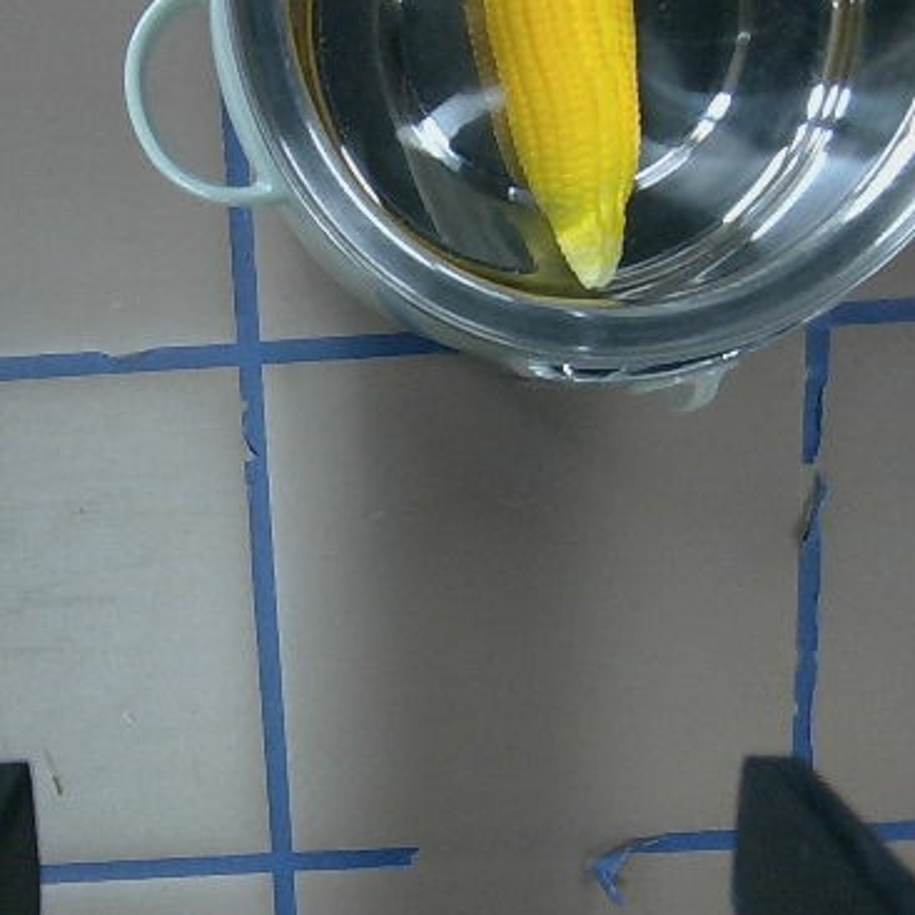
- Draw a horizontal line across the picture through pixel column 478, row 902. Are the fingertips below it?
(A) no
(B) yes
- (A) no
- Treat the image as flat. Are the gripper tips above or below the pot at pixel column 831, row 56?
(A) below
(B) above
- (A) below
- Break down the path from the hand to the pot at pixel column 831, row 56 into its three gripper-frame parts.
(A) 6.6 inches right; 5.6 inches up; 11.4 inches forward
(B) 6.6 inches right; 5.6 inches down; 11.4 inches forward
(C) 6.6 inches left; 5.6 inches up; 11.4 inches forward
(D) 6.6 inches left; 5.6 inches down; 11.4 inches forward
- (A) 6.6 inches right; 5.6 inches up; 11.4 inches forward
